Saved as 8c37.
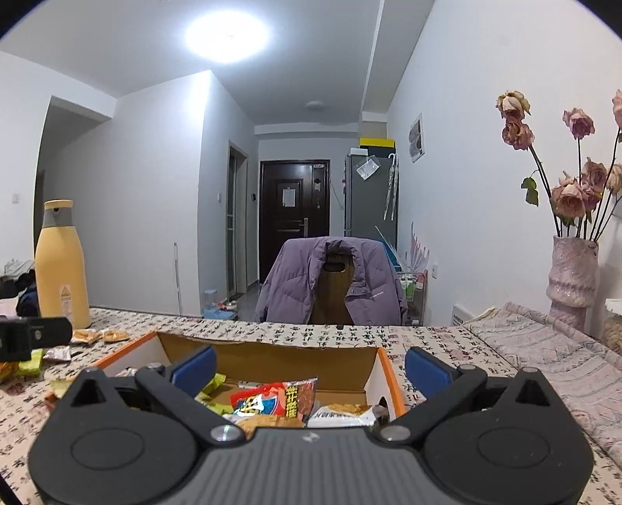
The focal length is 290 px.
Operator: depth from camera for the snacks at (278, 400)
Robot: The estimated depth of the snacks at (278, 400) from the camera is 0.26 m.
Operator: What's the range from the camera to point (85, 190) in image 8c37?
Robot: Point (85, 190) in image 8c37 sits 2.56 m from the camera.
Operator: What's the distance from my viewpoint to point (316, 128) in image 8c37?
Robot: The estimated depth of point (316, 128) in image 8c37 from the camera is 4.17 m.
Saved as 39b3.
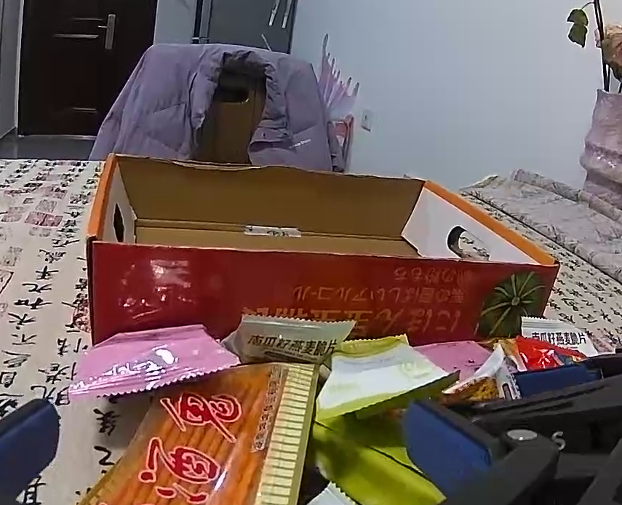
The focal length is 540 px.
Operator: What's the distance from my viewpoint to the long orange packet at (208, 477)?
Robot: The estimated depth of the long orange packet at (208, 477) from the camera is 0.19 m.
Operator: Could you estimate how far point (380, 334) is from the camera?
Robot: The camera sees point (380, 334) at a depth of 0.35 m.
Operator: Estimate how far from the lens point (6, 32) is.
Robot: The distance between the camera and point (6, 32) comes out to 3.59 m.
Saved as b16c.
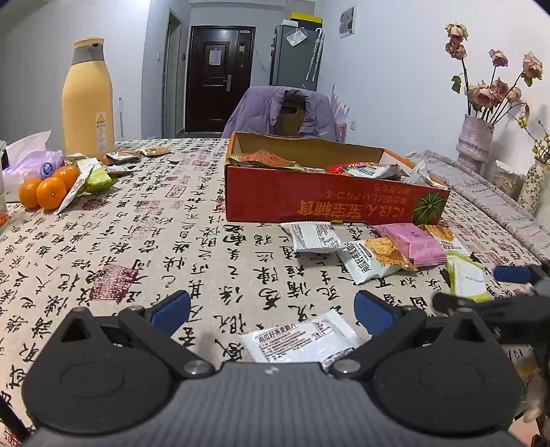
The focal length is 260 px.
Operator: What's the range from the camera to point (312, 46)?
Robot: Looking through the camera, point (312, 46) is about 2.50 m away.
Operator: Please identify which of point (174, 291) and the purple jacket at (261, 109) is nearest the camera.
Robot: Checking point (174, 291) against the purple jacket at (261, 109), the one with less depth is point (174, 291).
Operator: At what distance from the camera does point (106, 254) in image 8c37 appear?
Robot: From the lens, point (106, 254) in image 8c37 is about 2.68 m away.
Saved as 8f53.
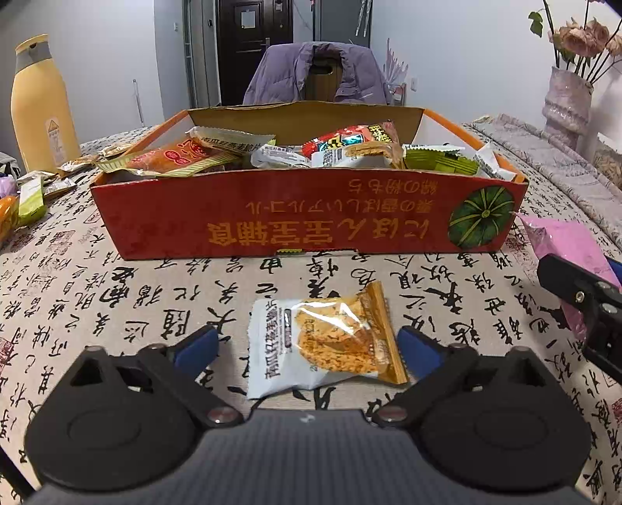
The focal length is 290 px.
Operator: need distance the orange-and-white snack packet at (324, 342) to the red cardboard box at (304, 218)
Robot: The distance from the orange-and-white snack packet at (324, 342) to the red cardboard box at (304, 218) is 0.08 m.
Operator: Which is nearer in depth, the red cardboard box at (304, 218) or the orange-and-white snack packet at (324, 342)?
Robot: From the camera's viewpoint, the closer of the red cardboard box at (304, 218) and the orange-and-white snack packet at (324, 342) is the orange-and-white snack packet.
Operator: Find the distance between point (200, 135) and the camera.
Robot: In camera coordinates, point (200, 135) has a depth of 0.20 m.
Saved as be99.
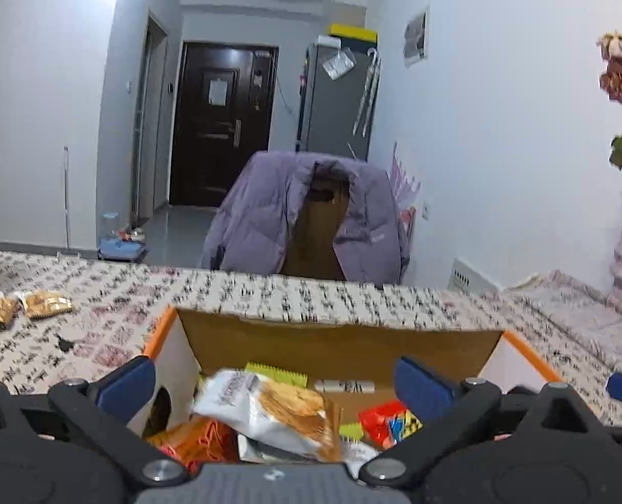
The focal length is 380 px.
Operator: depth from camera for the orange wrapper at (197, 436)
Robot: From the lens, the orange wrapper at (197, 436) is about 0.18 m away.
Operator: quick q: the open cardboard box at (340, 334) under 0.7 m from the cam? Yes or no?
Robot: Yes
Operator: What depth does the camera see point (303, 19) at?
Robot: From the look of it, point (303, 19) is 4.06 m from the camera.
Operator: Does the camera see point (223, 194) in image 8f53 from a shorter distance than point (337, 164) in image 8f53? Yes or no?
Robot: Yes
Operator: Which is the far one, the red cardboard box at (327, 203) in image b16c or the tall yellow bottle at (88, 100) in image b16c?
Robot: Ranking the red cardboard box at (327, 203) in image b16c and the tall yellow bottle at (88, 100) in image b16c by depth, the farther comes out as the tall yellow bottle.
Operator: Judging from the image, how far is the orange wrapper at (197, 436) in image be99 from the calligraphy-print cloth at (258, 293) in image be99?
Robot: The straight-line distance between the orange wrapper at (197, 436) in image be99 and the calligraphy-print cloth at (258, 293) in image be99 is 0.36 m.
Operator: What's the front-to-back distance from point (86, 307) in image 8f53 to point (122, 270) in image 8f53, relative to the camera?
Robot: From the camera, point (122, 270) in image 8f53 is more distant than point (86, 307) in image 8f53 by 0.03 m.
